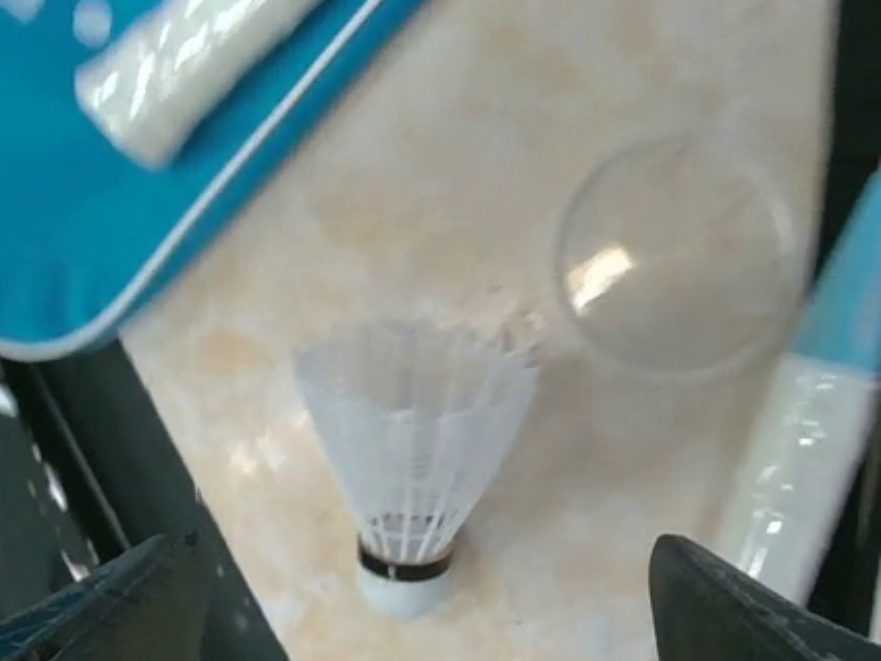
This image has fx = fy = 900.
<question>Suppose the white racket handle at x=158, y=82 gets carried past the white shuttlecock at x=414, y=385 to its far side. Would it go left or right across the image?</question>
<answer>Right.</answer>
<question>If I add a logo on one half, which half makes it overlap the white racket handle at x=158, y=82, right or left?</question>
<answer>Left.</answer>
